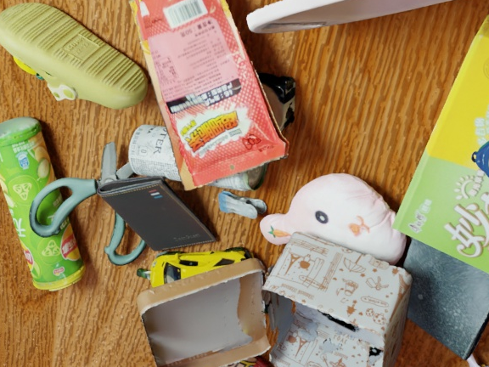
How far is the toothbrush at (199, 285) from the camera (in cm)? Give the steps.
Edges: (136, 301), (263, 270)
Real size across the line of sight ≈ 16.1 cm
Size in the image = √((263 − 136)² + (301 − 270)²) = 131 px
Focal length ≈ 780 px
Distance = focal length × real size ÷ size in the image = 780 × 16.1 ÷ 131 = 95.9 cm
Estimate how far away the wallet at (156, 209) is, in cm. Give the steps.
Edges: (96, 191), (215, 240)
Real size across the line of sight ≈ 14.9 cm
Size in the image = √((215 − 96)² + (240 − 191)²) = 129 px
Distance = focal length × real size ÷ size in the image = 780 × 14.9 ÷ 129 = 90.1 cm
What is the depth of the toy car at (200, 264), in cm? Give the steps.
Edges: (139, 275), (240, 247)
Real size across the line of sight ≈ 12.5 cm
Size in the image = √((240 − 139)² + (275 − 247)²) = 105 px
Distance = focal length × real size ÷ size in the image = 780 × 12.5 ÷ 105 = 92.9 cm
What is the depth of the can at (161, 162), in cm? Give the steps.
Edges: (128, 147), (266, 168)
Real size across the line of sight ≈ 15.2 cm
Size in the image = √((266 − 128)² + (168 − 147)²) = 140 px
Distance = focal length × real size ÷ size in the image = 780 × 15.2 ÷ 140 = 84.7 cm
